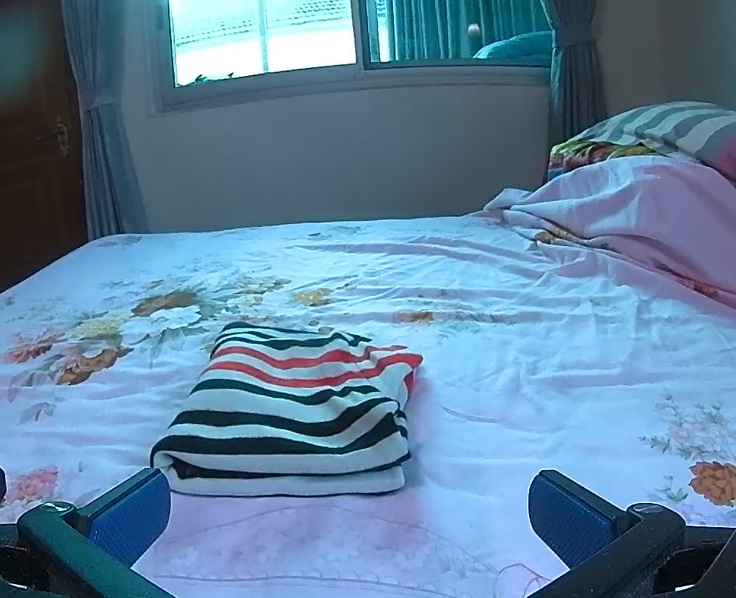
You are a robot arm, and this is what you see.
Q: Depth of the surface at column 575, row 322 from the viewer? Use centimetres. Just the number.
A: 68.7
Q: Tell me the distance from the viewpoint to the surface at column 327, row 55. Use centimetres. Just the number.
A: 205.2
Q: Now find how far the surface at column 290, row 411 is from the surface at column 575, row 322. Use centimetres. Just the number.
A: 41.6
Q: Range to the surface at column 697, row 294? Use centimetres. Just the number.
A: 73.3
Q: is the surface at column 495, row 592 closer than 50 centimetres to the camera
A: Yes.
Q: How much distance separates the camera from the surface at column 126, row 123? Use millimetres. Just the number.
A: 2043
